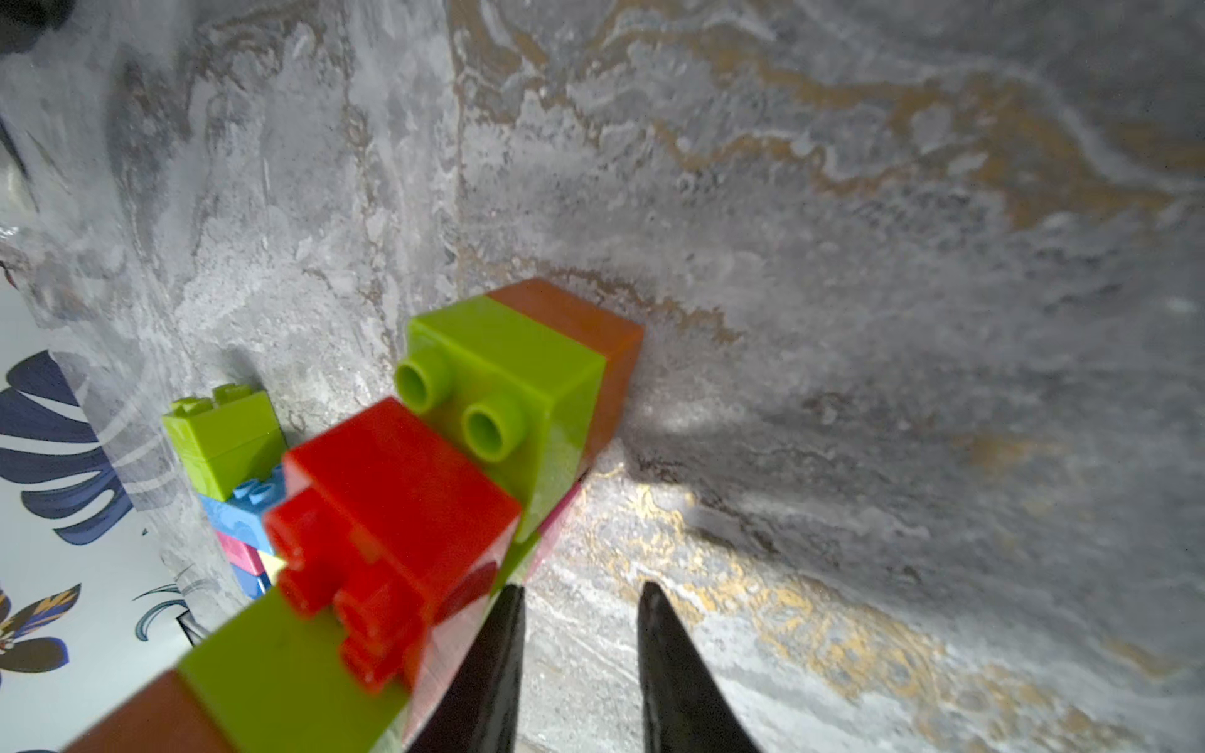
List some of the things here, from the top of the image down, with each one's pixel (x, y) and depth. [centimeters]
- green toy block: [517, 395], 6.6 cm
- green toy block: [235, 415], 18.9 cm
- green toy block: [216, 477], 18.3 cm
- blue toy block: [240, 518], 18.2 cm
- red toy block: [383, 522], 6.0 cm
- red toy block: [238, 553], 20.1 cm
- blue toy block: [253, 586], 20.6 cm
- green toy block: [273, 679], 6.5 cm

